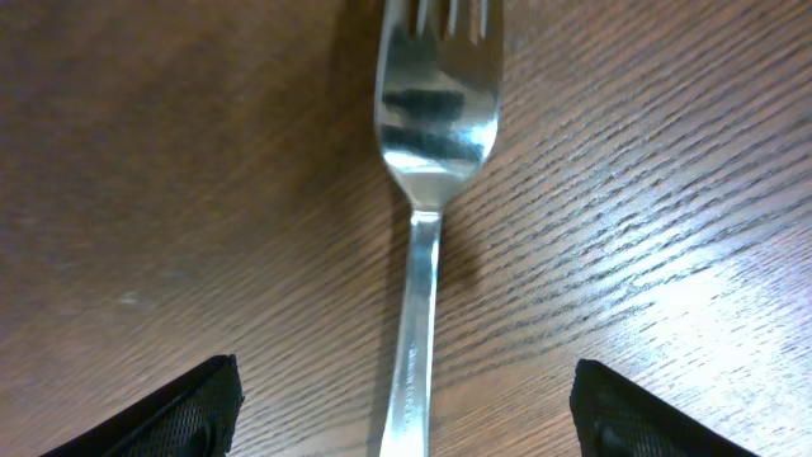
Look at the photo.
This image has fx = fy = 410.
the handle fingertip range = 41 mm
